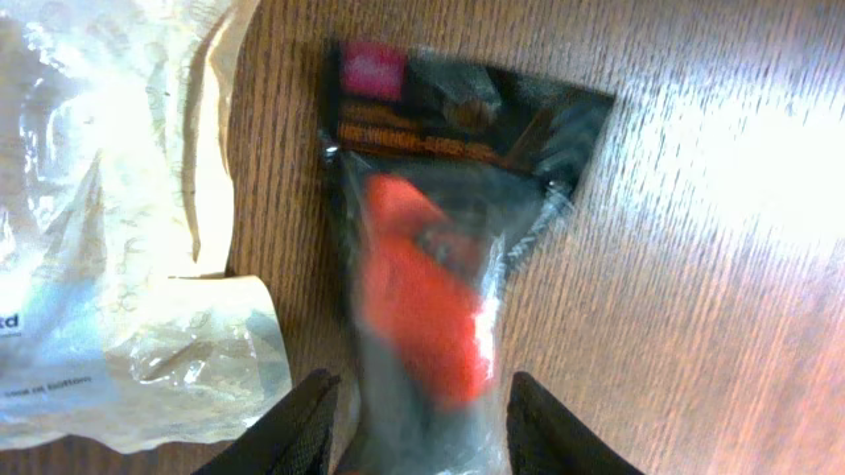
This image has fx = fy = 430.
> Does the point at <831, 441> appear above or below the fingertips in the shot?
below
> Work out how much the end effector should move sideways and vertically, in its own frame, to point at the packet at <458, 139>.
right by 1.2 centimetres and up by 4.5 centimetres
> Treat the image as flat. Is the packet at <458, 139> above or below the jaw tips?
above
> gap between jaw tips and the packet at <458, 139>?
7.2 centimetres
